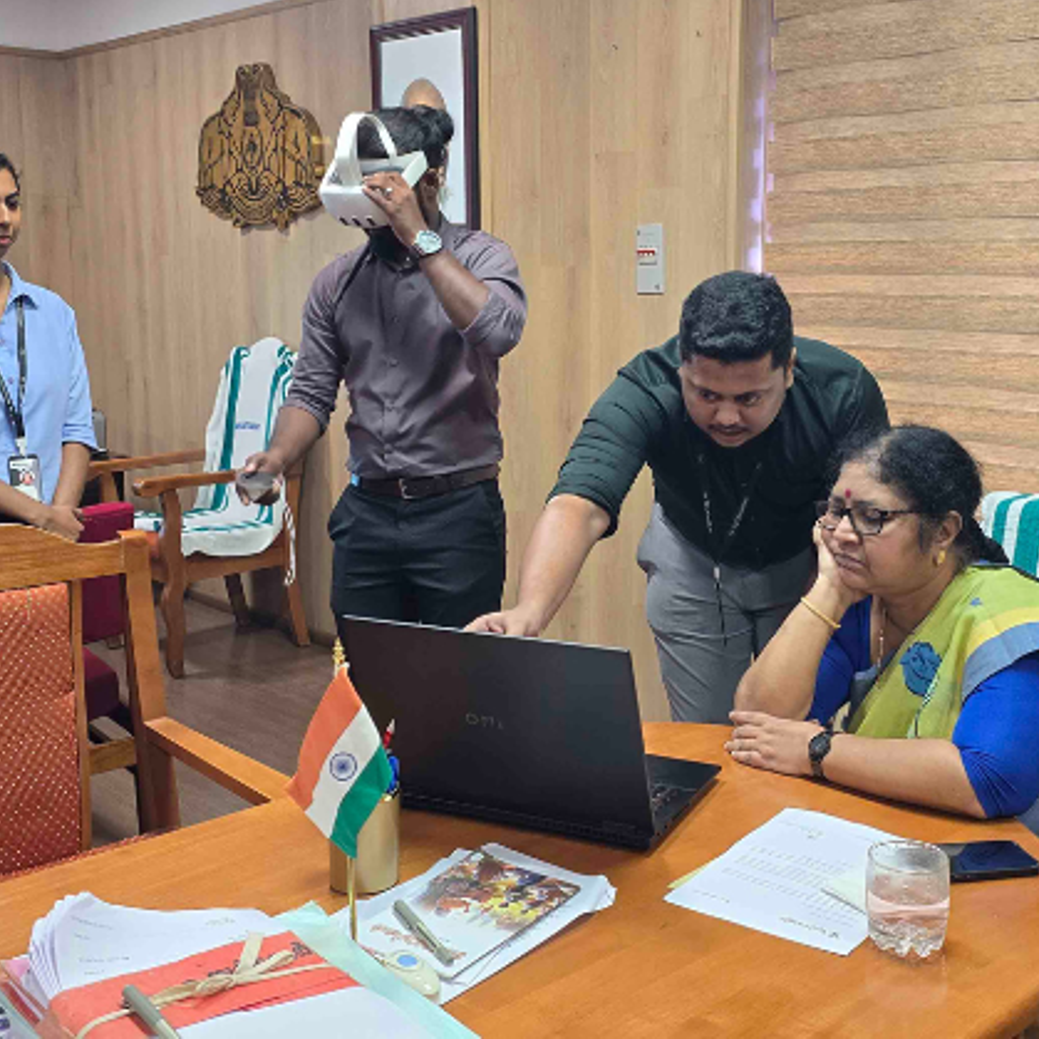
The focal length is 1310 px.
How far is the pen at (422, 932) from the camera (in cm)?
123.5
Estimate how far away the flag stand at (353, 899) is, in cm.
122.9
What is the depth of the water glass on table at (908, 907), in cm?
119.9
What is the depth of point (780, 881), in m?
1.345
